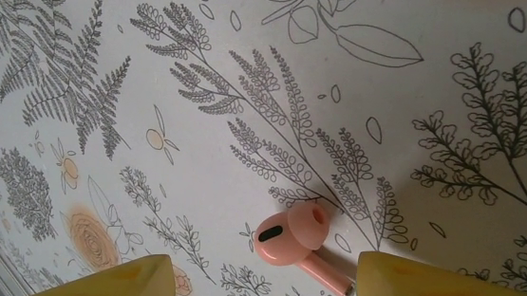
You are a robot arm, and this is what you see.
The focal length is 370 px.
Query: Project the fingertip-to-pink earbud vector onto the approach axis: how long is it? A rough figure will do. Reply in plain English.
Result: Projected onto the approach axis, the distance from the fingertips to the pink earbud comes to 10 millimeters.
Query: The pink earbud: lateral and vertical shift needed to align the TCP? A rough figure will do. Reply in plain English.
Result: Depth aside, aligning with the pink earbud needs a move of 6 millimeters to the right and 0 millimeters up.
